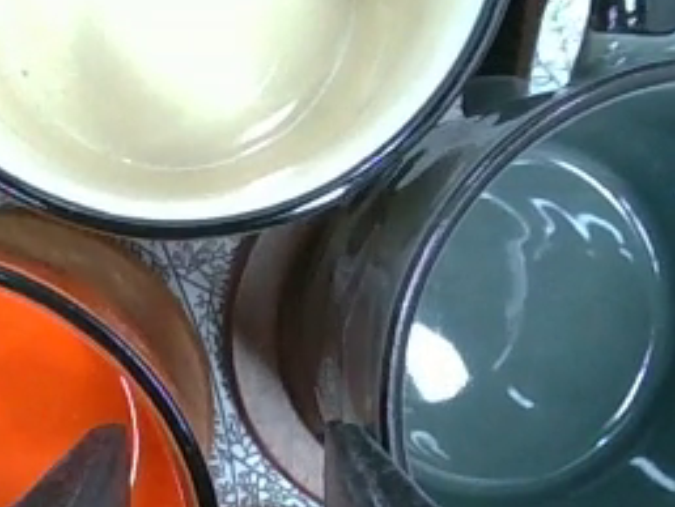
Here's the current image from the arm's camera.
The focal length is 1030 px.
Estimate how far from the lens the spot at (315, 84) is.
21.4 cm

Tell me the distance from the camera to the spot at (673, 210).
19.9 cm

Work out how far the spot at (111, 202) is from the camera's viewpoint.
13.0 cm

